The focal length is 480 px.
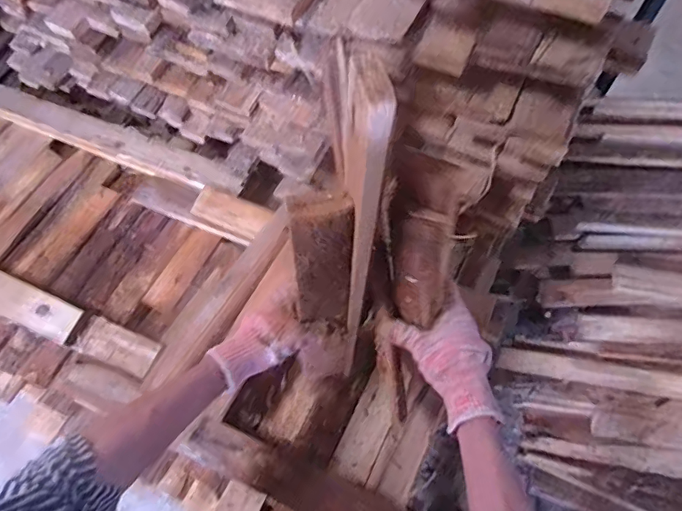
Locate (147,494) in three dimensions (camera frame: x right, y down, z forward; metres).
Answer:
(-0.521, 0.642, 1.262)

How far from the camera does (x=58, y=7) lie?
2.617 feet

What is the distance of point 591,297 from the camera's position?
1.06 metres

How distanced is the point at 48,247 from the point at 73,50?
357 mm

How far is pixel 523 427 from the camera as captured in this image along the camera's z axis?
44.40 inches

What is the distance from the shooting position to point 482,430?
1.513 ft

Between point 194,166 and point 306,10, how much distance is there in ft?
1.28

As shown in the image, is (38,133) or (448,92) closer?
(448,92)

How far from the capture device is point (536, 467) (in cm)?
110.2

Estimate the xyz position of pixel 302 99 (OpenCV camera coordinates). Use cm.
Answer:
(-5.9, -23.1, 71.4)

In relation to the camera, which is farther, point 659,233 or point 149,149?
point 659,233

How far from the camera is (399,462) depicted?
648 millimetres

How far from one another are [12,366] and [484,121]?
762 millimetres

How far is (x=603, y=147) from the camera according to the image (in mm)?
1116

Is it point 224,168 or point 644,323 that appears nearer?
point 224,168

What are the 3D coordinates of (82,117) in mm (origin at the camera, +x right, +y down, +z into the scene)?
(-503, -267, 917)

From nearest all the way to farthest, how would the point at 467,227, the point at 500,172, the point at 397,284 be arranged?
1. the point at 397,284
2. the point at 500,172
3. the point at 467,227

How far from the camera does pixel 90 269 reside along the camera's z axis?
78.8 cm

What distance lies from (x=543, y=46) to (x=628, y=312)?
78.1 cm

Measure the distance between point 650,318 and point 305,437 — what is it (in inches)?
33.04

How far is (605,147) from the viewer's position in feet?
3.65

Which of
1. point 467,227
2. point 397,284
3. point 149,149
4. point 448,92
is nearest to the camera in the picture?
point 397,284

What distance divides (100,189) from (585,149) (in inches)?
41.11
